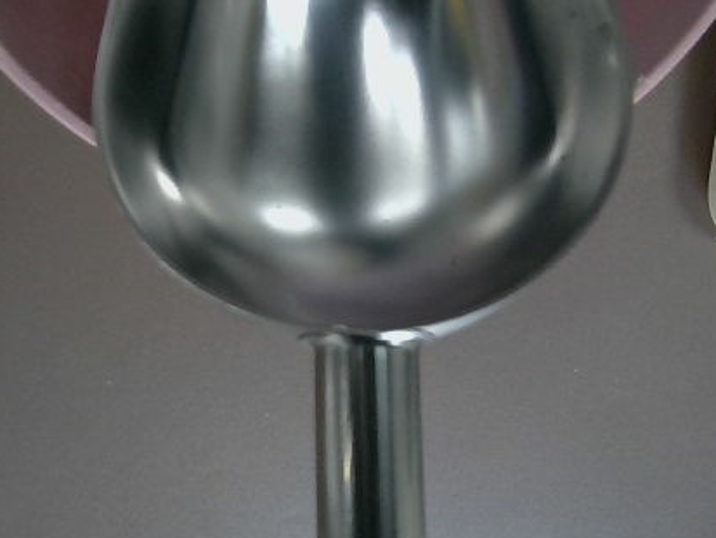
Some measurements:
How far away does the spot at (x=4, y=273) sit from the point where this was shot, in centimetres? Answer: 26.9 centimetres
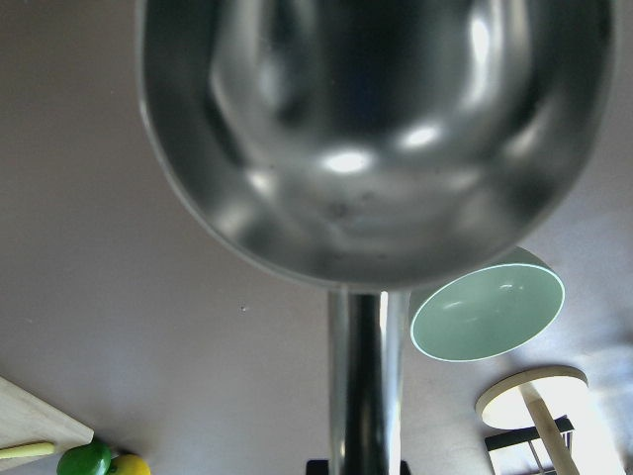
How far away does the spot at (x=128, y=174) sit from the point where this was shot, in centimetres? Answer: 32.9 centimetres
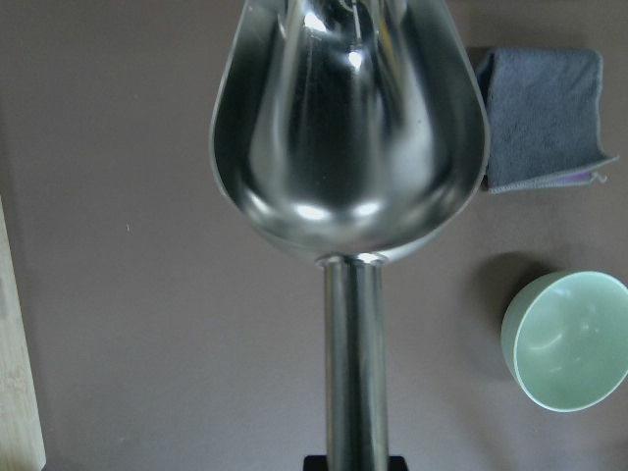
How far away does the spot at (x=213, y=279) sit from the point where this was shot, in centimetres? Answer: 39.8 centimetres
